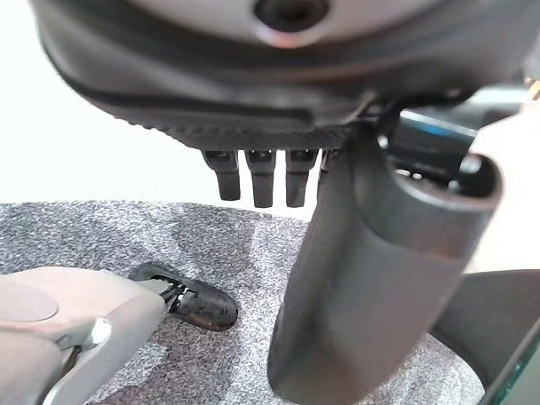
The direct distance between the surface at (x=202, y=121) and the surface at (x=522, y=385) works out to 0.276 m.
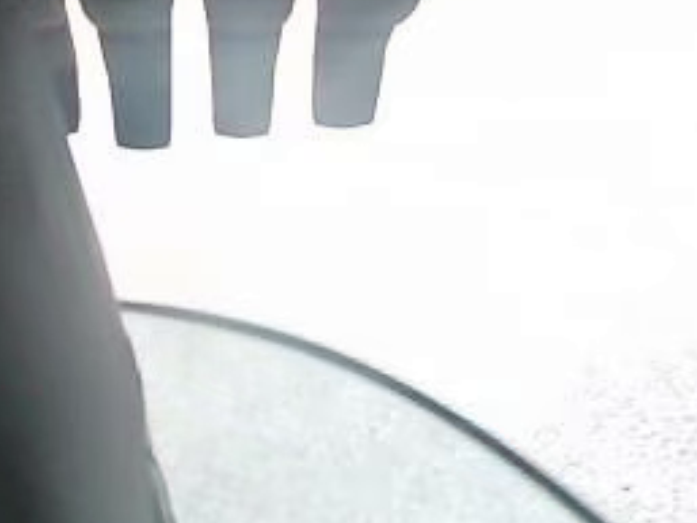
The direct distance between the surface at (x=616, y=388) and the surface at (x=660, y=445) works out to 0.055 m.
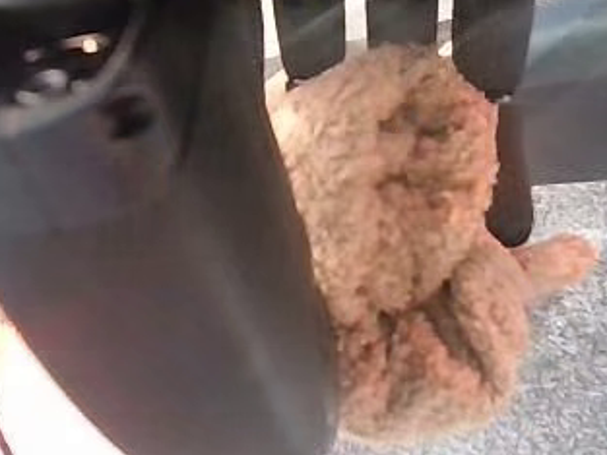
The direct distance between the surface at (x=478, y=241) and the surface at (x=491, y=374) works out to 0.021 m.
